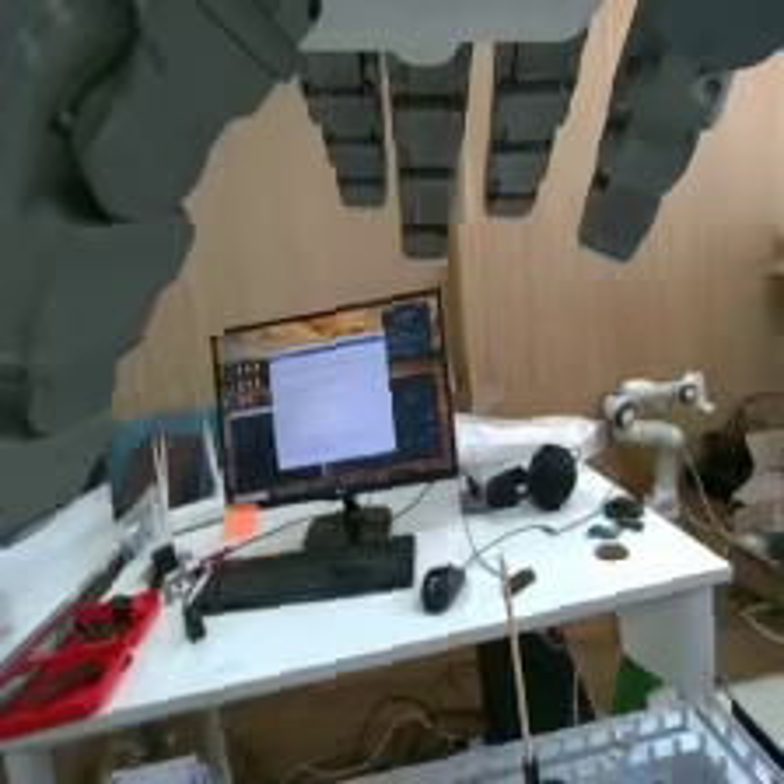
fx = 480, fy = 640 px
Operator: Estimate depth: the monitor near (344, 404). No need to be exact.
Robot: Approx. 106 centimetres.
